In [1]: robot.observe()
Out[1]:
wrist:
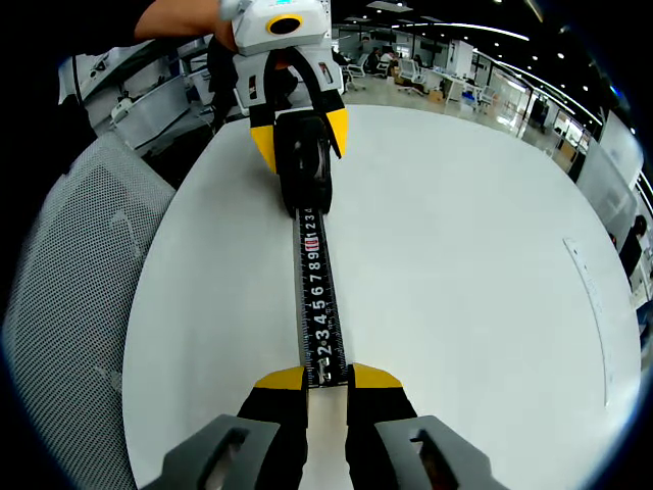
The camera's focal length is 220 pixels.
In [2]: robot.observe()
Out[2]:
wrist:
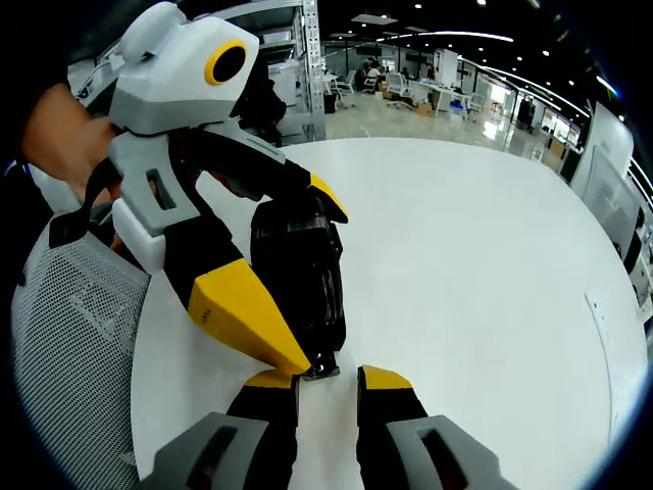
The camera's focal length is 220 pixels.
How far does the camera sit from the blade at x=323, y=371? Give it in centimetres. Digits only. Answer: 12.5
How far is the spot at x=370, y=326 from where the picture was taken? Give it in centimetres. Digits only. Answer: 15.4
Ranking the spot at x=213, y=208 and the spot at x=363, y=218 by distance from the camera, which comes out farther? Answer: spot at x=213, y=208
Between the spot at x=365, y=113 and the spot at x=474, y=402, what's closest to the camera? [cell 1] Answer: spot at x=474, y=402
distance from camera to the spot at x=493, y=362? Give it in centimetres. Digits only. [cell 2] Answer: 12.2
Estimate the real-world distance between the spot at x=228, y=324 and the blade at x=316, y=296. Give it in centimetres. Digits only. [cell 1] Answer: 7.0
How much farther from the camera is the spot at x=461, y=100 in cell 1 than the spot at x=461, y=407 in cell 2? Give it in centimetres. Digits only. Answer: 277.0
